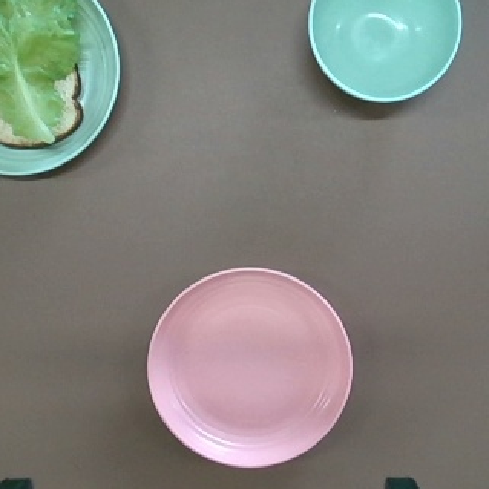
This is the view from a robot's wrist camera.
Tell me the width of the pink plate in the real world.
19.8cm

